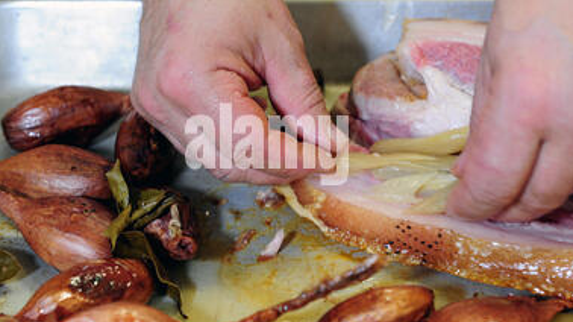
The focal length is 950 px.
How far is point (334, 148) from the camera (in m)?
0.499
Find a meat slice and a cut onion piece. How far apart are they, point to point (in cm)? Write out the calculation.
Meat slice: pixel (417, 84), depth ≈ 53.2 cm
Cut onion piece: pixel (396, 161), depth ≈ 51.5 cm
Gap across the image ≈ 4.6 cm
Depth gap = 53.2 - 51.5 = 1.7 cm
Straight-line distance = sqrt(gap across the image^2 + depth gap^2) = sqrt(4.6^2 + 1.7^2) = 4.9 cm
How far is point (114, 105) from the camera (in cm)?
56.5
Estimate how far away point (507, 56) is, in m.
0.411
